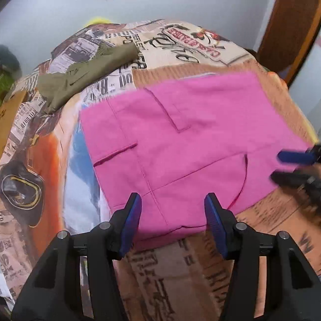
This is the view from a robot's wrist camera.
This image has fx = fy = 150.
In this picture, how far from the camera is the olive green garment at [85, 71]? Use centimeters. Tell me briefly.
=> From the viewpoint of this photo, the olive green garment at [85, 71] is 31.7 centimeters away.
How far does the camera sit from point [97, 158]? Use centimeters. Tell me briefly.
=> From the lens, point [97, 158] is about 14.1 centimeters away.
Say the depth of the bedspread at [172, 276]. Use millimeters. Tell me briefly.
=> Seen from the camera, the bedspread at [172, 276] lies at a depth of 88 millimeters.
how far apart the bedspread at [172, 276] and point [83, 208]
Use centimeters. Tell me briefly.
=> The bedspread at [172, 276] and point [83, 208] sit about 10.2 centimeters from each other.
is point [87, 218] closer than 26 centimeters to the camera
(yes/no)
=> yes
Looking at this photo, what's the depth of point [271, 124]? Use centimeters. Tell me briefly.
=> From the lens, point [271, 124] is about 19.1 centimeters away.
